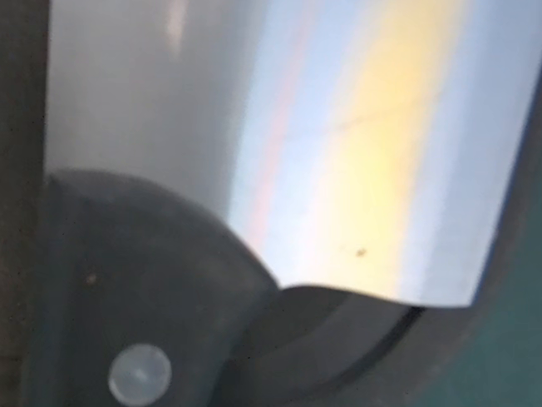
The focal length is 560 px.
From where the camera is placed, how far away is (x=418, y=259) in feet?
0.30

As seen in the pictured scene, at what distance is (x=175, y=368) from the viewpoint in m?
0.07

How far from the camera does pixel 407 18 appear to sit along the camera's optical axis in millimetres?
84

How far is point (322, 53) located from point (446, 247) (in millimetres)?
34

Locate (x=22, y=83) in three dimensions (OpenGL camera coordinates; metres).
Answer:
(-0.034, 0.016, -0.074)

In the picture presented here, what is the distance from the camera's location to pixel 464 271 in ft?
0.33

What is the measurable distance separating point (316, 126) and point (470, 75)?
23mm

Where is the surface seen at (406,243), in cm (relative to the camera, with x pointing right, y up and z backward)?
(1.7, -0.6, -9.0)

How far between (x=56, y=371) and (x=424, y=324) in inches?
2.44

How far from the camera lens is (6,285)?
7.6 cm

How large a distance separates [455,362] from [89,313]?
0.218 ft

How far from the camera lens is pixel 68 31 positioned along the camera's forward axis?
0.246ft

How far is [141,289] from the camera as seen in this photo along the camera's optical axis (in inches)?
2.60

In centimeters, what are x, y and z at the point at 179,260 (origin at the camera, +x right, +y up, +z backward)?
(-1.1, -0.6, -6.8)

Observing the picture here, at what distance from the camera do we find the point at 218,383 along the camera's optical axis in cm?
9.1

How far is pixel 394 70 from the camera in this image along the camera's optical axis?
8.4 cm

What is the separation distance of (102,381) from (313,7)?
0.05 meters
